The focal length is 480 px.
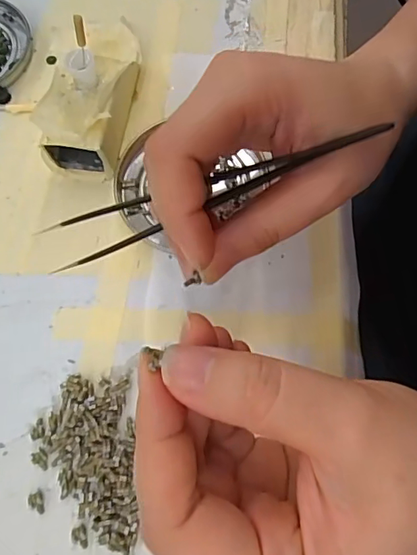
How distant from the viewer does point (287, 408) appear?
139mm

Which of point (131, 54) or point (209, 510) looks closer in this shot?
point (209, 510)

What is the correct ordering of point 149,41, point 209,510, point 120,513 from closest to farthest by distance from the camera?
point 209,510
point 120,513
point 149,41

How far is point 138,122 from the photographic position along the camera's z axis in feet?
0.905

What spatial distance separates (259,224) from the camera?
178mm

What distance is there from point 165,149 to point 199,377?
69mm

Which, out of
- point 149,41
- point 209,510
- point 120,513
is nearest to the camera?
point 209,510

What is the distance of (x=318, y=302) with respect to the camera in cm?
24.1

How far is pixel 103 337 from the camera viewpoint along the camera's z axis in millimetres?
244

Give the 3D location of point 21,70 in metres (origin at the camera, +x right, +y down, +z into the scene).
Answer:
(-0.112, -0.126, 0.282)

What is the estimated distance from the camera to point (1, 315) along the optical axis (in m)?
0.250

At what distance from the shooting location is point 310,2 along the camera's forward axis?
29.0 centimetres

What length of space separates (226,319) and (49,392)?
8.5 cm

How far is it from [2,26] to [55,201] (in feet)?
0.427

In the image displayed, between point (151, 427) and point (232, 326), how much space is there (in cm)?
9.9

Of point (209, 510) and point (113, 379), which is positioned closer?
point (209, 510)

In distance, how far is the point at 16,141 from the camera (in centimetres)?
27.2

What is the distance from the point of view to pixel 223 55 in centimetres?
17.5

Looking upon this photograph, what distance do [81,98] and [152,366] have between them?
0.155m

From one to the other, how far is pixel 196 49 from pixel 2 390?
8.35 inches

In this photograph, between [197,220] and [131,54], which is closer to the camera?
[197,220]

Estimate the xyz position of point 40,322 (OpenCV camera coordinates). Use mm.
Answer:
(-78, 18, 248)

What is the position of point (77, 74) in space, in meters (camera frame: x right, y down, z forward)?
(-0.064, -0.100, 0.227)
